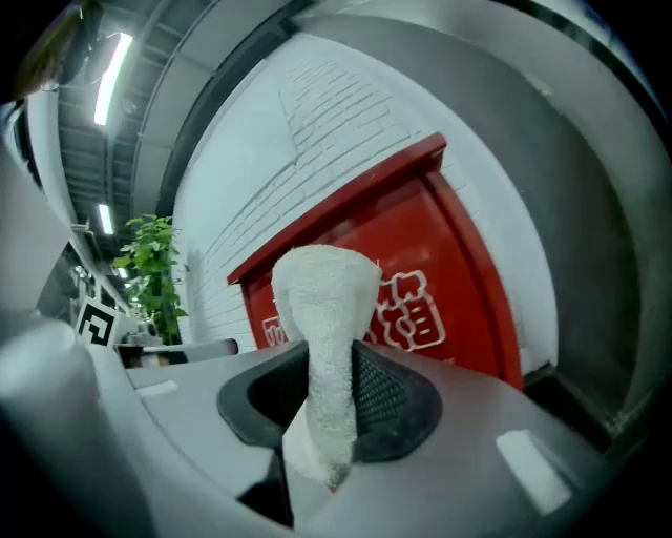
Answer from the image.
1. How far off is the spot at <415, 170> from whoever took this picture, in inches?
About 4.9 in.
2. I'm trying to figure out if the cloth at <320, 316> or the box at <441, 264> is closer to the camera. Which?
The cloth.
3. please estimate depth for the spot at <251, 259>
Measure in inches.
About 8.5 in.
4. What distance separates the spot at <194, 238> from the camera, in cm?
About 114.4 cm.
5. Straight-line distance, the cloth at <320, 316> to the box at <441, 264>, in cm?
About 10.2 cm.
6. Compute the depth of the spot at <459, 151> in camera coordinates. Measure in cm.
About 26.2 cm.
